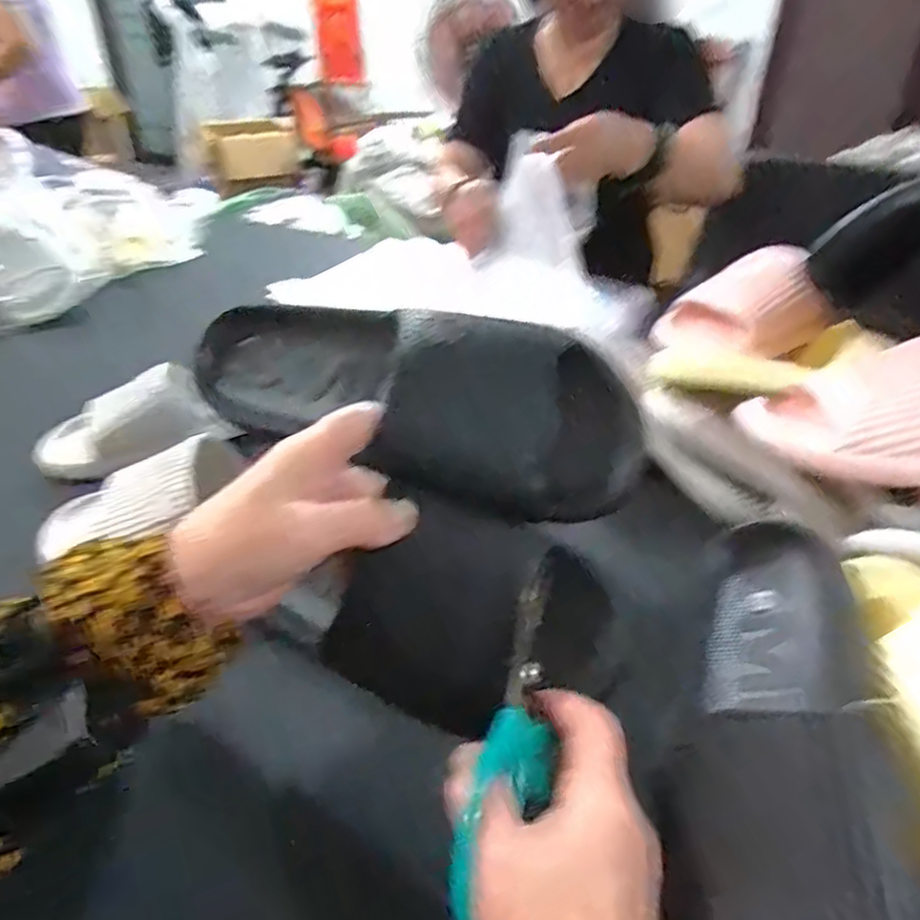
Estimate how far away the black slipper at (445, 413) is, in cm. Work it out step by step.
Edge pixels: (209, 324), (644, 463)
Physical size across the line of sight ≈ 26.6 cm
Size in pixels = √((644 - 209)² + (463 - 324)²) = 457 px
Focal length ≈ 670 px
Distance = focal length × physical size / size in pixels = 670 × 26.6 / 457 = 39.0 cm
